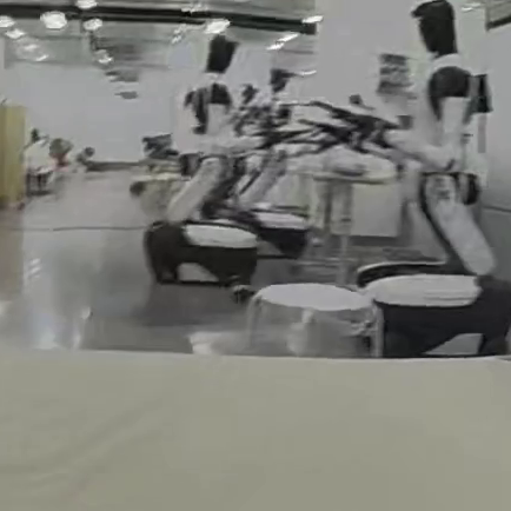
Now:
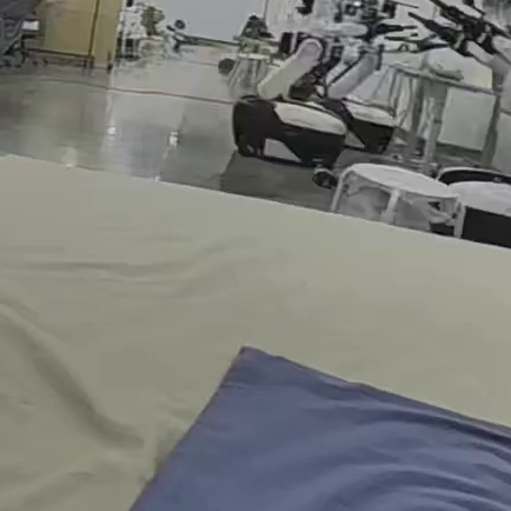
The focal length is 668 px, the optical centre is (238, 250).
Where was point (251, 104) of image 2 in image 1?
[160, 231]
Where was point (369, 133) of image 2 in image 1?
[283, 238]
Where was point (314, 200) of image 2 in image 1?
[230, 328]
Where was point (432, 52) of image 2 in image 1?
[332, 151]
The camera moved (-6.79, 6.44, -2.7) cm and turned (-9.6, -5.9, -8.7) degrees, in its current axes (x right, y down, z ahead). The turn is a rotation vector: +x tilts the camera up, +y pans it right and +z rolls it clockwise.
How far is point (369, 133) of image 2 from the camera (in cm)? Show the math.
Same point in image 1: (283, 238)
Lens distortion: small
With the camera's turn undone = (283, 238) rotated by (9.6, 5.9, 8.7) degrees = (364, 137)
Parallax in x = 364 - 369 = -5 px, too small to triangulate
Estimated depth ≈ 516.1 cm
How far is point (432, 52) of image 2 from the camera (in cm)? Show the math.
Same point in image 1: (332, 151)
Lens distortion: too large to triangulate
Estimated depth ≈ 451.2 cm
